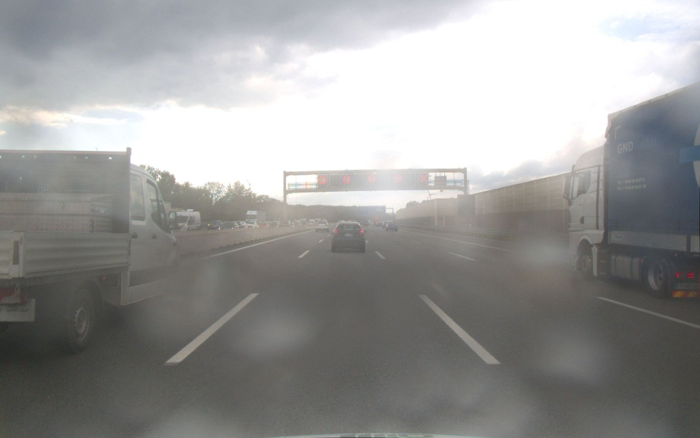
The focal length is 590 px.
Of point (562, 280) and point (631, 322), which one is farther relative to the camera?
point (562, 280)

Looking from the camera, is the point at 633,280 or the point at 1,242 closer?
the point at 1,242

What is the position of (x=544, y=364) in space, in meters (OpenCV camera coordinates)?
(2.07, 1.56, 6.45)

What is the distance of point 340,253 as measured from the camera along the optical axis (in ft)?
92.5

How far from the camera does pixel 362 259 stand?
78.2 feet

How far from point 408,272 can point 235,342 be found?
36.6ft

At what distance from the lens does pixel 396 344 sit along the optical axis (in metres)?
7.46

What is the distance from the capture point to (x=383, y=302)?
11.3 meters

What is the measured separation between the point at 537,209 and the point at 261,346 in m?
57.0

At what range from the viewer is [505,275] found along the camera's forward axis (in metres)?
16.9

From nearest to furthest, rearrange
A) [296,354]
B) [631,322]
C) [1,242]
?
[1,242], [296,354], [631,322]

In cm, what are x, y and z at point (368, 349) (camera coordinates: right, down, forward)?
(15, 155, 716)

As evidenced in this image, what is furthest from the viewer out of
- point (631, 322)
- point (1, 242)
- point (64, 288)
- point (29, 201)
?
point (631, 322)

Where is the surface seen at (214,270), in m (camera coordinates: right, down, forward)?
(-4.31, 1.60, 17.94)

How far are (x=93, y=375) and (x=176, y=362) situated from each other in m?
0.85

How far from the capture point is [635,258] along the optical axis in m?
13.4

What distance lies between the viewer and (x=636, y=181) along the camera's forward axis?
13.3 meters

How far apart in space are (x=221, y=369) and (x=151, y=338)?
80.1 inches

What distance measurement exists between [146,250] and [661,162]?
10245 mm

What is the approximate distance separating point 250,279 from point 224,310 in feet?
18.3

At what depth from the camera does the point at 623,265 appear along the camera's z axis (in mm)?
13996

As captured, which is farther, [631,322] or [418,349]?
[631,322]

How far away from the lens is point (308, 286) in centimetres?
1410
